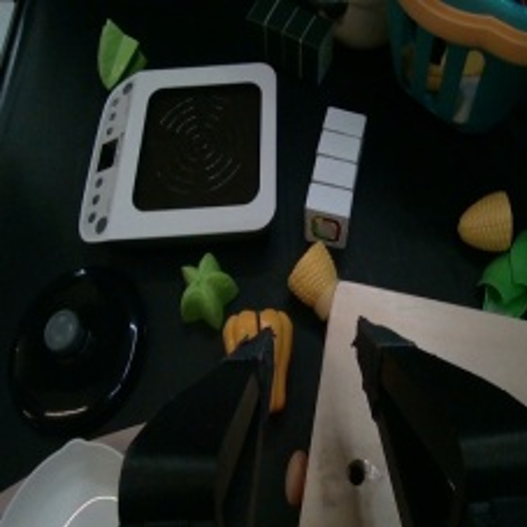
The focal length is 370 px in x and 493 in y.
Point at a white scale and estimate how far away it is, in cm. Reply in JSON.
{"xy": [186, 152], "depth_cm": 33.0}
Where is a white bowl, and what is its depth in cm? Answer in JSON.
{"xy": [59, 523], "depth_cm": 25.0}
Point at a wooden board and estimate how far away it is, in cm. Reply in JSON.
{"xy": [521, 377], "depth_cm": 16.5}
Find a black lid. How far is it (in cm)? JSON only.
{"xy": [70, 349], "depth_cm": 27.4}
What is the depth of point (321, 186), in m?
0.300
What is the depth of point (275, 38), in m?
0.379
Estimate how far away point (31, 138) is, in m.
0.385
